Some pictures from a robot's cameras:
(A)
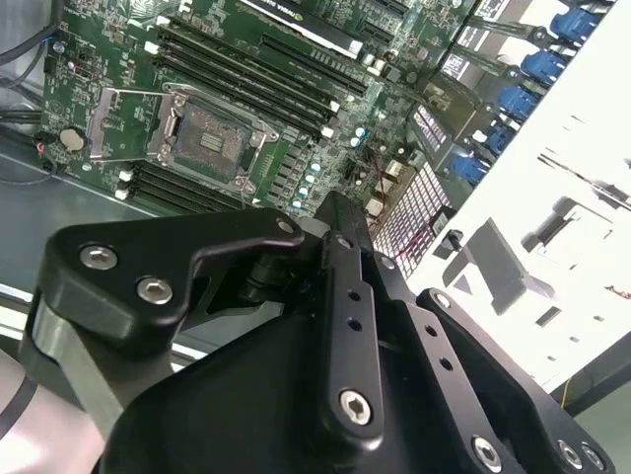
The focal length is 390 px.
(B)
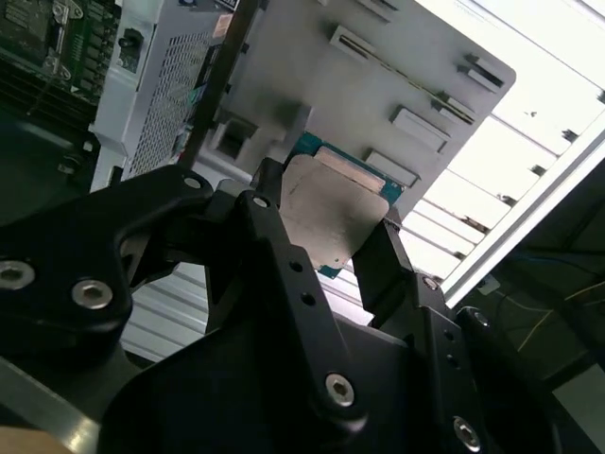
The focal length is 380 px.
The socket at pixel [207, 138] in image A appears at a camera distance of 0.341 m.
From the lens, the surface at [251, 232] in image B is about 0.097 m away.
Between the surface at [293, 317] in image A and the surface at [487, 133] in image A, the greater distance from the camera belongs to the surface at [487, 133] in image A.
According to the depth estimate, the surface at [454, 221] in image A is 0.207 m from the camera.
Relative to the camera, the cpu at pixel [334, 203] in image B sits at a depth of 0.147 m.
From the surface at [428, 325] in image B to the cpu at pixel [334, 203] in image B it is 0.065 m.
